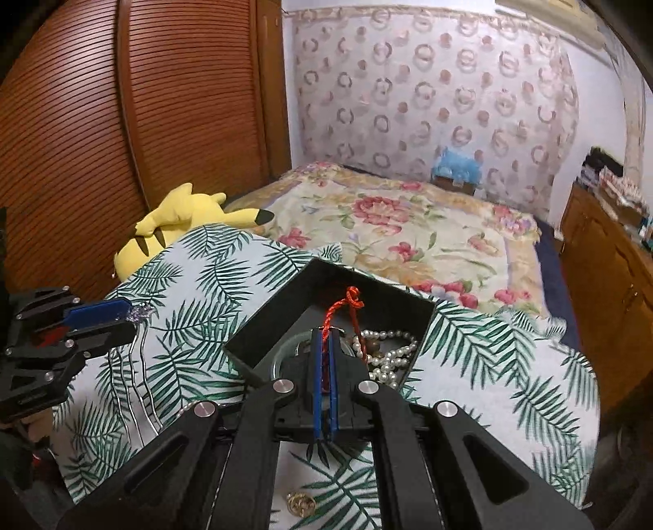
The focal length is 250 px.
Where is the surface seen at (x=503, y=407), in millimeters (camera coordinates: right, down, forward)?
(165, 123, 165)

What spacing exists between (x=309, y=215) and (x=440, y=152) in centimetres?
132.2

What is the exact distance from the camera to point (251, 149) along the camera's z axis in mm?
1153

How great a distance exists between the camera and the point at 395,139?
1.72m

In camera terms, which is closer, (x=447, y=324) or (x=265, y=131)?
(x=447, y=324)

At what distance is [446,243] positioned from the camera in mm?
847

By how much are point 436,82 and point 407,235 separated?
139.7cm

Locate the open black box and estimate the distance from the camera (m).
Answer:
(269, 322), 0.217 m

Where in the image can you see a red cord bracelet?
(349,301)

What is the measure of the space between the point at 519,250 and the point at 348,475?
105.9 cm

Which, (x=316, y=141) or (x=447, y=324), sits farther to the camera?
(x=316, y=141)

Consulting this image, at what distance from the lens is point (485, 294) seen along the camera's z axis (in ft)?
2.07

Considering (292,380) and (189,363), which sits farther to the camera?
(189,363)

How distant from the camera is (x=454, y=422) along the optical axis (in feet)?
0.19

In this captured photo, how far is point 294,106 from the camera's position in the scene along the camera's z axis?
1904 mm

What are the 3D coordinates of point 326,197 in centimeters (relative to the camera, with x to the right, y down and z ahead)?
(0.7, -36.7, 115.2)

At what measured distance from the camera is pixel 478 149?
1.44 m

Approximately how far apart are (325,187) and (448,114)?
1175 millimetres

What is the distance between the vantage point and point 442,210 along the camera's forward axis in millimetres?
1035
